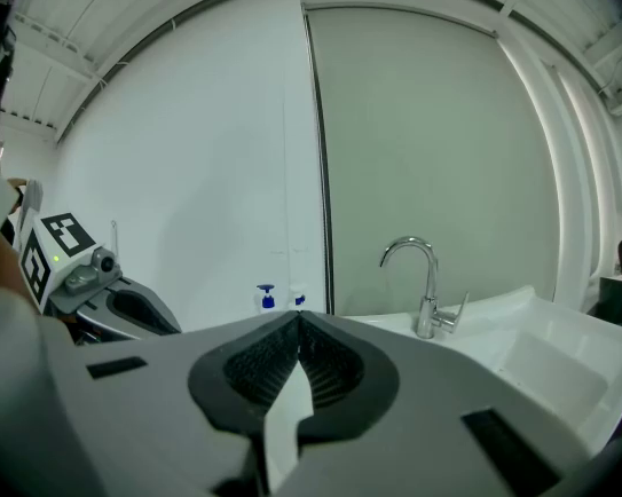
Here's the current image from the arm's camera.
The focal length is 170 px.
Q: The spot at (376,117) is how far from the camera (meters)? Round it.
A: 0.55
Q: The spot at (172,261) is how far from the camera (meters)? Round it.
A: 0.53
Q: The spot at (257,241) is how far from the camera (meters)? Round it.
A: 0.48
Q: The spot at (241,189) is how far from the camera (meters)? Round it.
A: 0.47
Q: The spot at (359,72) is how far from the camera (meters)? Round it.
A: 0.53
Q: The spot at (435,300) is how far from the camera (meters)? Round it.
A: 0.37
